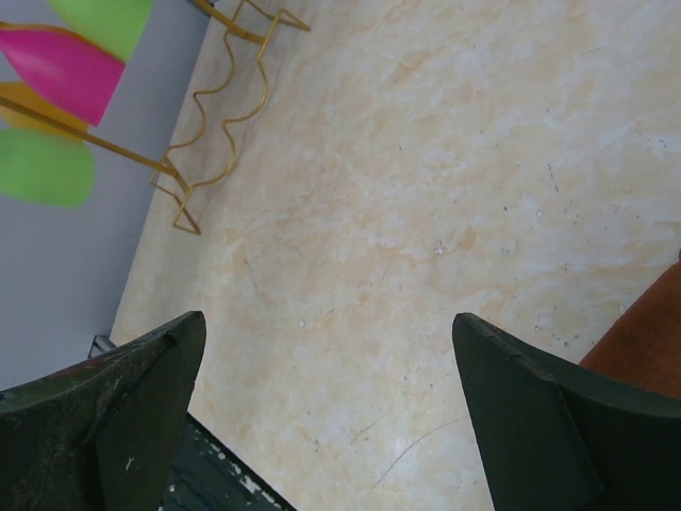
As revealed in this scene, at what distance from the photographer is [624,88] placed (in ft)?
0.932

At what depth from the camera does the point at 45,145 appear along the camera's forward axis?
0.460m

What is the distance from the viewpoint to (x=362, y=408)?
0.366 meters

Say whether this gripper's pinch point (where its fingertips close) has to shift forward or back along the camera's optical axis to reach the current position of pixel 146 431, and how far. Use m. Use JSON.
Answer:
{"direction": "back", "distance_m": 0.048}

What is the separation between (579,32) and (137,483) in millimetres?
389

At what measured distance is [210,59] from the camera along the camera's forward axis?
2.554ft

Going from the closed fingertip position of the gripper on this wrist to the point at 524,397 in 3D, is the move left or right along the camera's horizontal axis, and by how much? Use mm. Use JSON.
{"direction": "right", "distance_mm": 45}

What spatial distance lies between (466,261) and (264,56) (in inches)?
19.36

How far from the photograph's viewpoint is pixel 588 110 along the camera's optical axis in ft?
0.972

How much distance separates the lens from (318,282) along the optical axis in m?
0.440

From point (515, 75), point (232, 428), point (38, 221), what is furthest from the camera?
point (38, 221)

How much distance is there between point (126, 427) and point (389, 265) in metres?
0.307

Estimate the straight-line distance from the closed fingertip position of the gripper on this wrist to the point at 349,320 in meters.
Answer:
0.253

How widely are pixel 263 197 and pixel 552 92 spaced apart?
0.354 metres

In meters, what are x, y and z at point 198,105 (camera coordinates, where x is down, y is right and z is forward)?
(-0.283, -0.262, 0.766)

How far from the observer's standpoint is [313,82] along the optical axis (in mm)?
536

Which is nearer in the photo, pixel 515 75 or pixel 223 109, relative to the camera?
pixel 515 75

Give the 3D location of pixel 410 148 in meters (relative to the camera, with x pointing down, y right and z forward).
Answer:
(-0.106, 0.067, 0.400)

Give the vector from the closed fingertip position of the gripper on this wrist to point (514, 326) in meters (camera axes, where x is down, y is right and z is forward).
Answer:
(0.028, 0.128, 0.146)

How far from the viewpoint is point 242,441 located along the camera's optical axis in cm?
46.2

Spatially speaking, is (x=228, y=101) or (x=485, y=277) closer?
(x=485, y=277)

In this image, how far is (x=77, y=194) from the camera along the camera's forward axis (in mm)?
486

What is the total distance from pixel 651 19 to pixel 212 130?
59.9 cm

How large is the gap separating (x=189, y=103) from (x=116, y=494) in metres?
0.825

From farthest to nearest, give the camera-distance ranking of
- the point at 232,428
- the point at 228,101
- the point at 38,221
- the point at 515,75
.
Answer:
the point at 38,221 > the point at 228,101 > the point at 232,428 > the point at 515,75

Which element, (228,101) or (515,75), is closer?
(515,75)

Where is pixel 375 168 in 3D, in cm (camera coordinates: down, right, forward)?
(-9.2, 3.5, 42.4)
